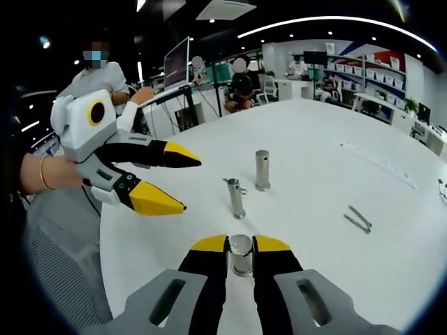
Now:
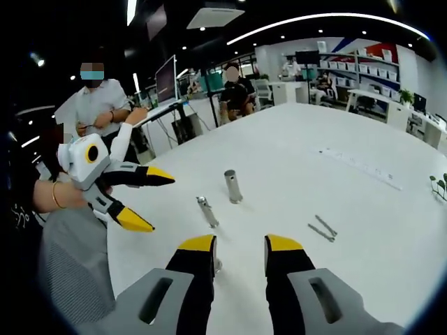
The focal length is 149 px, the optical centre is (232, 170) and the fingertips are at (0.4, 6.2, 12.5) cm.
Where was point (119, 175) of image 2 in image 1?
[126, 149]
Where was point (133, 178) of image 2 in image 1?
[144, 154]
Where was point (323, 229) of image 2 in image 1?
[359, 220]
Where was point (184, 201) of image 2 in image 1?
[203, 189]
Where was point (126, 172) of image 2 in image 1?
[136, 146]
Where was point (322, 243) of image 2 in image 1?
[358, 234]
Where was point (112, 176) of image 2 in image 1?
[117, 149]
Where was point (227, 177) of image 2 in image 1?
[259, 158]
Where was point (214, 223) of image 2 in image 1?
[240, 213]
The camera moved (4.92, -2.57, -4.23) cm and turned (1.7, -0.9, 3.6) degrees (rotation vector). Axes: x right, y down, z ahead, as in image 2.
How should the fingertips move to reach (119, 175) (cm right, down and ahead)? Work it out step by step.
Match in image 1: (126, 149)
Lens distortion: too large to triangulate
Estimated depth ~ 18.7 cm
Right of the camera ~ -18.1 cm
Down from the camera ~ 0.8 cm
From the fingertips = (right, down, depth) - fingertips = (-18.1, 0.8, 18.7) - (0.4, 6.2, 12.5) = (-18.5, -5.4, 6.2) cm
Between the fingers? no
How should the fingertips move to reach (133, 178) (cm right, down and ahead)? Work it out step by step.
Match in image 1: (144, 154)
Lens distortion: too large to triangulate
Estimated depth ~ 19.7 cm
Right of the camera ~ -15.7 cm
Down from the camera ~ 1.2 cm
From the fingertips = (right, down, depth) - fingertips = (-15.7, 1.2, 19.7) - (0.4, 6.2, 12.5) = (-16.1, -5.0, 7.2) cm
Between the fingers? no
